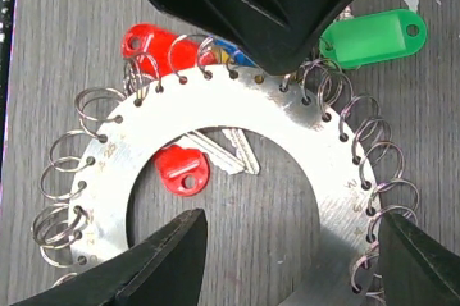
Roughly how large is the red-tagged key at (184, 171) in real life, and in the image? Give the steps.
Physical size ≈ 2.3 cm
Edge pixels: (158, 171), (209, 171)
Size in the image = 209 - 158 = 51 px
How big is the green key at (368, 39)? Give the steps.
Physical size ≈ 4.9 cm
Edge pixels: (320, 50), (426, 27)
Size in the image = √((426 - 320)² + (50 - 27)²) = 108 px
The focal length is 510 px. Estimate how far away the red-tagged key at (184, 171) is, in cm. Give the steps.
Depth = focal length · physical size / size in the image = 510 · 2.3 / 51 = 23.0 cm
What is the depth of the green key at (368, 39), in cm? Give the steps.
Depth = focal length · physical size / size in the image = 510 · 4.9 / 108 = 23.1 cm
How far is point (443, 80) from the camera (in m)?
0.228
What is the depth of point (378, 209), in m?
0.220
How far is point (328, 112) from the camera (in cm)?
21.9
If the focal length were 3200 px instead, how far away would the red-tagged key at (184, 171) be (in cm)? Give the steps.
Depth = focal length · physical size / size in the image = 3200 · 2.3 / 51 = 144.3 cm
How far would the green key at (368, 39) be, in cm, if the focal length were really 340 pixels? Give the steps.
Depth = focal length · physical size / size in the image = 340 · 4.9 / 108 = 15.4 cm
